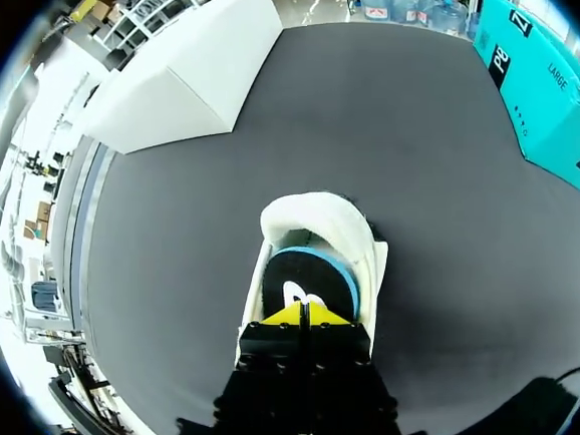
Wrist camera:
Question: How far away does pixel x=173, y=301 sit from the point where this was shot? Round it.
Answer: Its depth is about 24 centimetres.

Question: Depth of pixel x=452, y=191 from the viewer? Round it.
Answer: Approximately 16 centimetres.

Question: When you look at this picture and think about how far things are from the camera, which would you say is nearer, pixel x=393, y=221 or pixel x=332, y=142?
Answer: That's pixel x=393, y=221.

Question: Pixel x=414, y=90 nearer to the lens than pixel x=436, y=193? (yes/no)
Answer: No.

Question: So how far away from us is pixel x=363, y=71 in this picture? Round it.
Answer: I'd say 23 centimetres.

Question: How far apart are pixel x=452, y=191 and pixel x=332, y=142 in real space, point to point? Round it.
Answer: approx 14 centimetres

